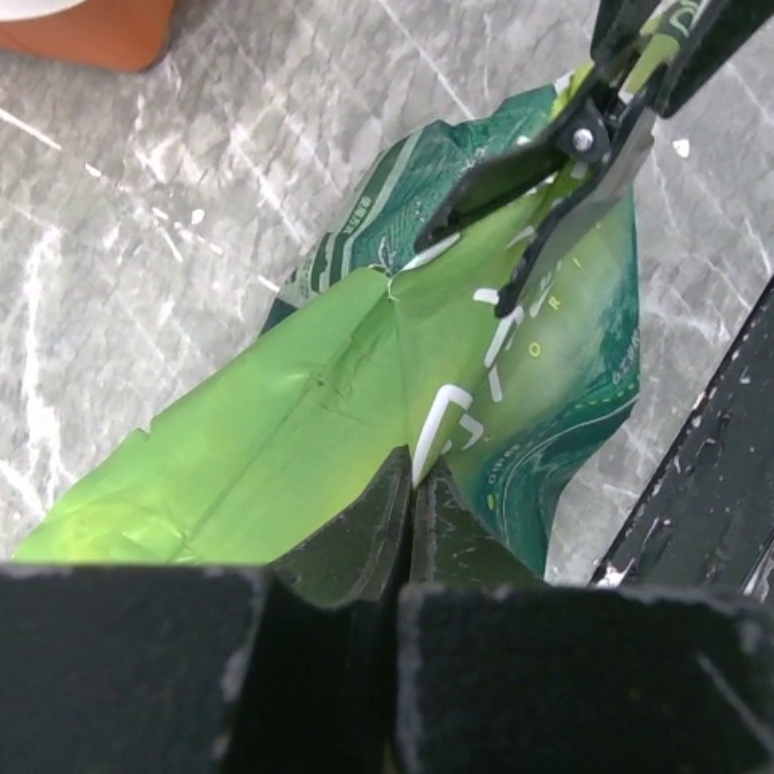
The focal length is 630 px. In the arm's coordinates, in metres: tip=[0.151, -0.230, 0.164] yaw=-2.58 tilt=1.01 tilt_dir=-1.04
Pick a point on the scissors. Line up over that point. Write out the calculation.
Scissors: pixel (553, 162)
Spot straight below the gripper: (421, 468)
Error right in the image ≈ 0.028 m
Error up in the image ≈ 0.066 m
Image right, in the arm's axes = (cos(yaw), sin(yaw)) = (cos(-2.58), sin(-2.58)) = (-0.846, -0.533)
Image up, in the arm's axes = (-sin(yaw), cos(yaw)) = (0.533, -0.846)
Move = error right × image right + error up × image up = 0.028 × (-0.846, -0.533) + 0.066 × (0.533, -0.846) = (0.011, -0.071) m
New position = tip + move = (0.151, -0.230) + (0.011, -0.071) = (0.162, -0.301) m
Length of the move = √(0.011² + (-0.071)²) = 0.072 m
Lined up before moving (within 0.02 m)? 0.072 ≥ 0.02, so no
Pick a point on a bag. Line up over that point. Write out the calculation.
Bag: pixel (320, 420)
Spot straight below the gripper: (421, 468)
Error right in the image ≈ -0.028 m
Error up in the image ≈ 0.013 m
Image right, in the arm's axes = (cos(yaw), sin(yaw)) = (cos(-2.58), sin(-2.58)) = (-0.846, -0.533)
Image up, in the arm's axes = (-sin(yaw), cos(yaw)) = (0.533, -0.846)
Move = error right × image right + error up × image up = -0.028 × (-0.846, -0.533) + 0.013 × (0.533, -0.846) = (0.031, 0.004) m
New position = tip + move = (0.151, -0.230) + (0.031, 0.004) = (0.182, -0.226) m
Length of the move = √(0.031² + 0.004²) = 0.031 m
Lined up before moving (within 0.02 m)? 0.031 ≥ 0.02, so no
